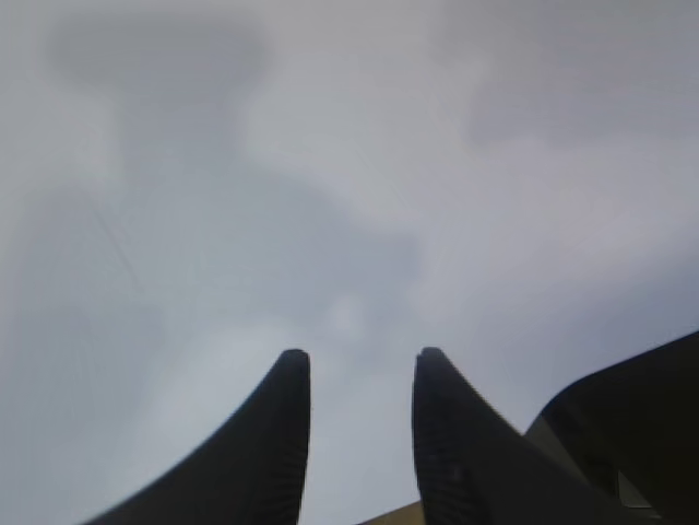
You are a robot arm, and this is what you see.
Question: Are the camera and the spot at [489, 340] more than 6 inches apart?
(A) Yes
(B) No
Answer: (A) Yes

Question: Camera-to-spot at [563, 382] range?
(A) 13.3 inches
(B) 9.0 inches
Answer: (B) 9.0 inches

Question: What is the distance between the camera and the spot at [271, 280]?
(A) 5.8 inches
(B) 9.5 inches
(C) 15.6 inches
(D) 3.5 inches
Answer: (B) 9.5 inches

Question: Is the spot at [279, 453] at a shallower depth than the spot at [572, 399]?
(A) No
(B) Yes
Answer: (B) Yes

